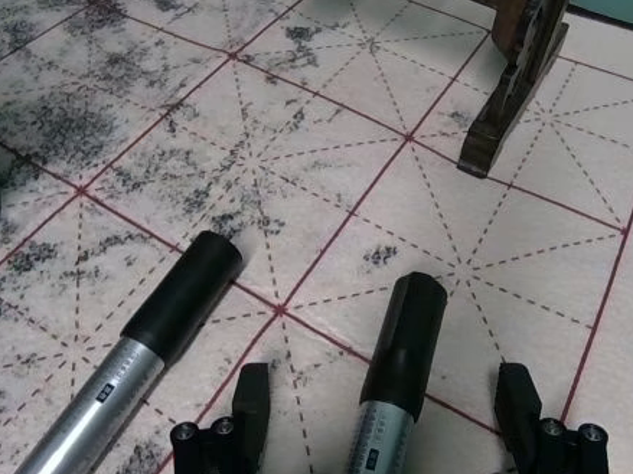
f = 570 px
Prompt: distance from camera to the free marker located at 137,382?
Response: It's 182 millimeters away.

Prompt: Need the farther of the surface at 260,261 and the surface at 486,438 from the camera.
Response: That would be the surface at 260,261.

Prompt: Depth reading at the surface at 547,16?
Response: It's roughly 207 millimeters from the lens.

